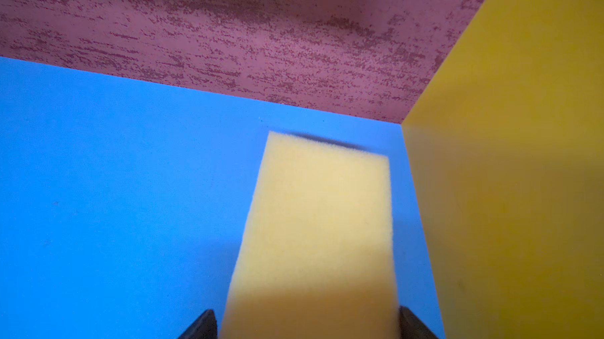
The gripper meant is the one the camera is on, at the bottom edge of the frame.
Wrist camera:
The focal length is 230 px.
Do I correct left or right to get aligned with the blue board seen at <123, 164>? left
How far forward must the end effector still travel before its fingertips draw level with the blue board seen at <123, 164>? 68 mm
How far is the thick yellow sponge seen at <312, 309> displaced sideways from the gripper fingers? right 5 mm
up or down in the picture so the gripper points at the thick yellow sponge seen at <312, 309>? up
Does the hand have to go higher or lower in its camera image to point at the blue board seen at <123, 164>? up
